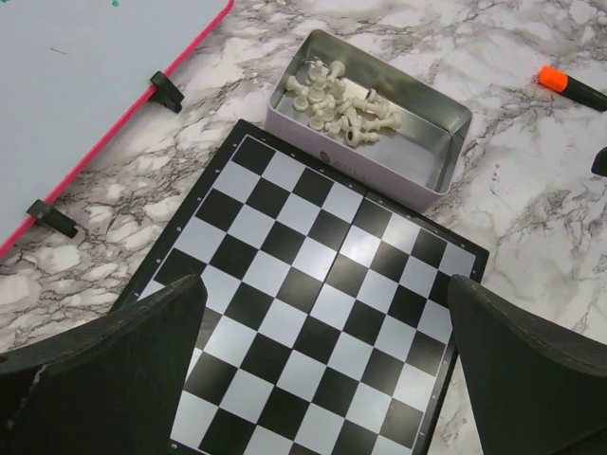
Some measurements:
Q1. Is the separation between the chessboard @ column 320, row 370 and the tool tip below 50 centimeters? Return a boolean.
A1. true

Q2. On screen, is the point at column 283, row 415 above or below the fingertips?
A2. below

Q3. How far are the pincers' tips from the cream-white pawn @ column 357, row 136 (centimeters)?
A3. 29.7 centimeters

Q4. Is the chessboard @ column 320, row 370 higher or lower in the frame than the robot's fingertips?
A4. lower

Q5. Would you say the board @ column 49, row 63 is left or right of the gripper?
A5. left

